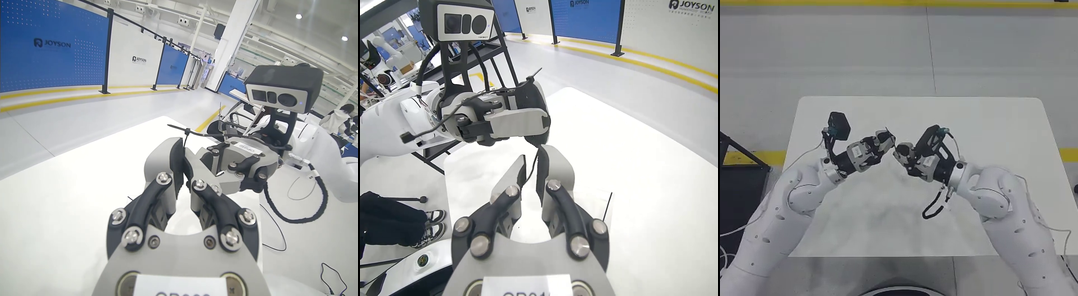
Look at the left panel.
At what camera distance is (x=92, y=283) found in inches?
7.39

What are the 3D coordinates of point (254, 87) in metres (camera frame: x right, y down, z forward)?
(0.082, -0.068, 0.149)

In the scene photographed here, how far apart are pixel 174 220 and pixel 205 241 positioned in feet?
0.98

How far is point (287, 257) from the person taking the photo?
1075 millimetres

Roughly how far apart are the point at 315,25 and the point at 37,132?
22.599 ft

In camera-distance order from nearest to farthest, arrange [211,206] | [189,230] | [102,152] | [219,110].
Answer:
[211,206] < [189,230] < [102,152] < [219,110]

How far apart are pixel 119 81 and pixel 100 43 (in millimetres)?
648

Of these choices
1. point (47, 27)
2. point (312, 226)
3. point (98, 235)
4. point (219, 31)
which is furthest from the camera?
point (219, 31)

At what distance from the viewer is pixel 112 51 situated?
1.95 metres

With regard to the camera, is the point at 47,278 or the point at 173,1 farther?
the point at 173,1

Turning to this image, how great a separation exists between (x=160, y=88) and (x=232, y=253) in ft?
13.08

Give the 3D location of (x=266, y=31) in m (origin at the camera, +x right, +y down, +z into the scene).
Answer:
(2.863, -3.999, 4.246)

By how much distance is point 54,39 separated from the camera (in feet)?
4.32

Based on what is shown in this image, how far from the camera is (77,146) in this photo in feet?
3.86

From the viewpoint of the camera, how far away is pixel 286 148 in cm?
19.0

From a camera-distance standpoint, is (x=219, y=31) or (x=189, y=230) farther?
(x=219, y=31)

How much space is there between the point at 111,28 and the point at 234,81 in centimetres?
451.6

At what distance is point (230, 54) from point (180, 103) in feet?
9.20

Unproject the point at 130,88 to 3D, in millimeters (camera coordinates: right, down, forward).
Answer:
(-1047, -1209, 2645)

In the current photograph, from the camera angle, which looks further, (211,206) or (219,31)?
(219,31)

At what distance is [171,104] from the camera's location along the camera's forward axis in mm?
2961

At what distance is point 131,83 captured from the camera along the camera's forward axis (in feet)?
8.53

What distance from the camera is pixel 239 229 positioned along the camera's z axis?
0.07 m
